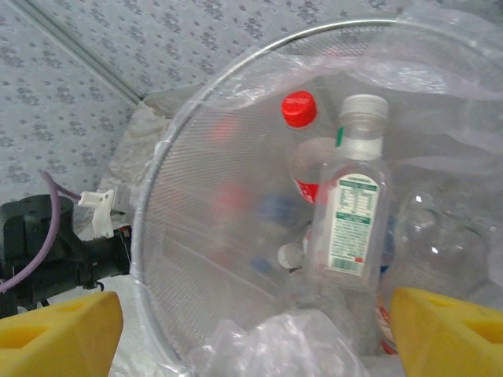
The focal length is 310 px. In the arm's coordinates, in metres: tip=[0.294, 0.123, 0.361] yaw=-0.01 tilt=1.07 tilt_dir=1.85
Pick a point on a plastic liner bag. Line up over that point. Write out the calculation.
Plastic liner bag: at (291, 345)
Where the gripper would land: (320, 328)
Gap right in the picture ≈ -0.013 m
Gap up in the picture ≈ -0.006 m
Picture right, in the arm's axes = (cos(yaw), sin(yaw)) = (cos(-0.01), sin(-0.01)) = (1.000, -0.010)
Picture up, in the arm's axes = (-sin(yaw), cos(yaw)) = (0.010, 1.000)
Move = gap right * picture right + gap up * picture up = -0.013 * (1.000, -0.010) + (-0.006) * (0.010, 1.000) = (-0.013, -0.006) m
Target = tip + move = (0.294, 0.123) + (-0.013, -0.006) = (0.281, 0.117) m
Length of the move = sqrt((-0.013)^2 + (-0.006)^2) = 0.014 m
Lined up before moving (within 0.02 m)? 0.014 < 0.02, so yes
